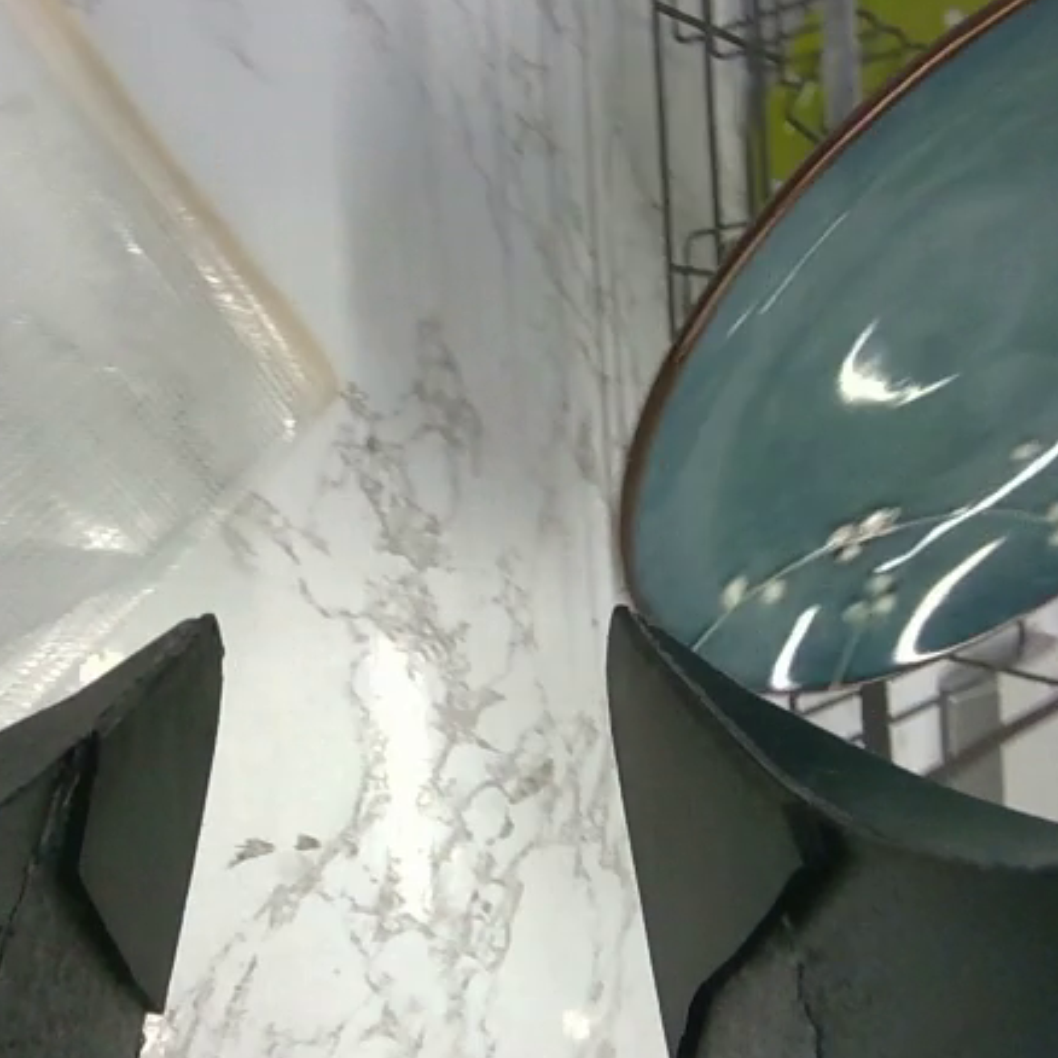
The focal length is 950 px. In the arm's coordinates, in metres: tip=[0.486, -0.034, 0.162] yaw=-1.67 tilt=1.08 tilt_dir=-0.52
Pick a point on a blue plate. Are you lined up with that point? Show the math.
Blue plate: pixel (878, 467)
Going straight down, the gripper lands at: (99, 611)
Error right in the image ≈ 0.162 m
Error up in the image ≈ 0.038 m
Image right, in the arm's axes = (cos(yaw), sin(yaw)) = (cos(-1.67), sin(-1.67)) = (-0.099, -0.995)
Image up, in the arm's axes = (-sin(yaw), cos(yaw)) = (0.995, -0.099)
Move = error right × image right + error up × image up = 0.162 × (-0.099, -0.995) + 0.038 × (0.995, -0.099) = (0.022, -0.165) m
New position = tip + move = (0.486, -0.034) + (0.022, -0.165) = (0.508, -0.199) m
Distance to move = √(0.022² + (-0.165)²) = 0.166 m
Lined up (within 0.02 m)? 0.166 ≥ 0.02, so no
